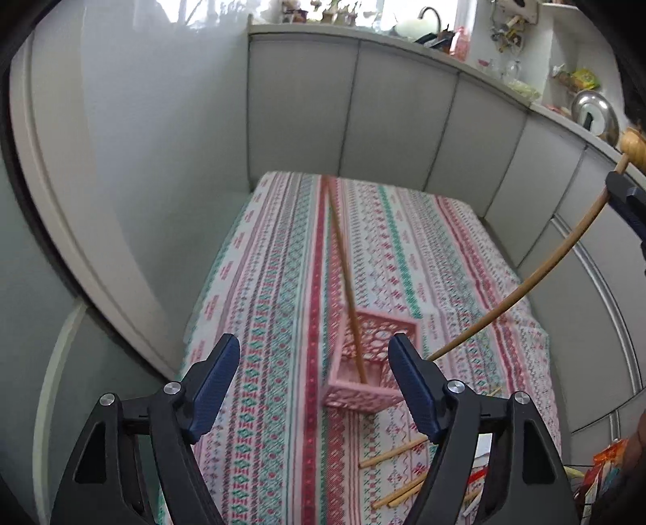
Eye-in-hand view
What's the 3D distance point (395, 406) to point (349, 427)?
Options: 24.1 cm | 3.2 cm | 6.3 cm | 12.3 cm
6.3 cm

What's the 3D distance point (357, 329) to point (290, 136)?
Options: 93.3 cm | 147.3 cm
93.3 cm

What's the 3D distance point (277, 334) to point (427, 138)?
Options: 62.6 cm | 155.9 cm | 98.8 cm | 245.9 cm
98.8 cm

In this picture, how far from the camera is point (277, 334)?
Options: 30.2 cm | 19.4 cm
30.2 cm

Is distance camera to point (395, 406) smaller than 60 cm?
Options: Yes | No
Yes

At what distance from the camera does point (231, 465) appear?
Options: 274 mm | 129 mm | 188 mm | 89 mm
188 mm

